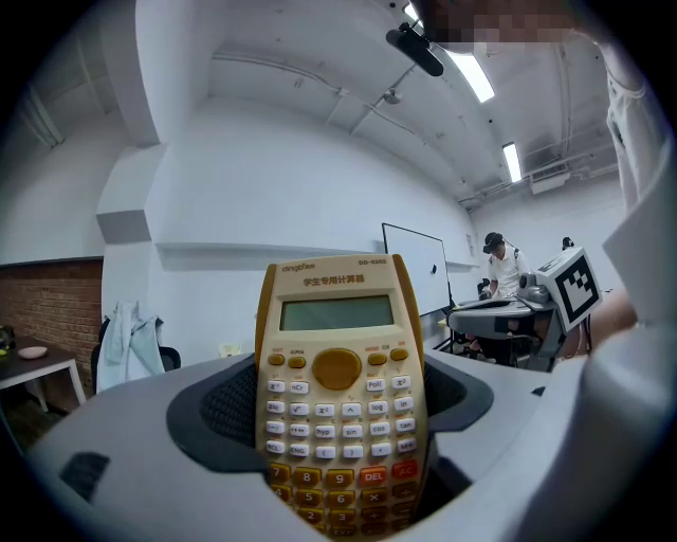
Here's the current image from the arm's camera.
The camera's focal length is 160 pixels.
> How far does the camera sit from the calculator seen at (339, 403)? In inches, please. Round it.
3 inches, roughly.
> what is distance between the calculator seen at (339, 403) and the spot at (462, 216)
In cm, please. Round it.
About 446 centimetres.
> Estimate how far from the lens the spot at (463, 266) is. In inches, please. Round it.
Looks like 108 inches.
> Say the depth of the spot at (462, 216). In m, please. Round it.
3.14 metres.
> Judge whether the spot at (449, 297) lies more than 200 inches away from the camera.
no
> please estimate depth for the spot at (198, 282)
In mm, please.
Somewhere near 864 millimetres.
